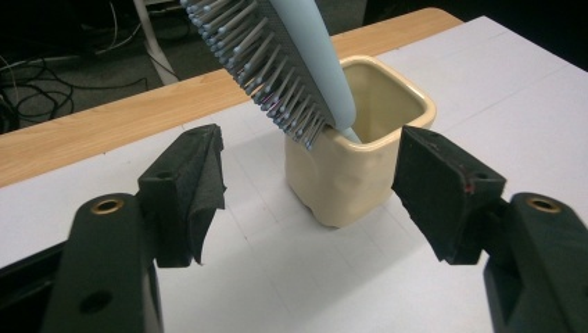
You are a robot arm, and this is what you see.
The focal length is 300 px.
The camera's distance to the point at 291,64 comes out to one hundred twenty-seven millimetres.
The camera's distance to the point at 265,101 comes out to one hundred thirty-nine millimetres.
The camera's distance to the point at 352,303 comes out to two hundred twenty-five millimetres.
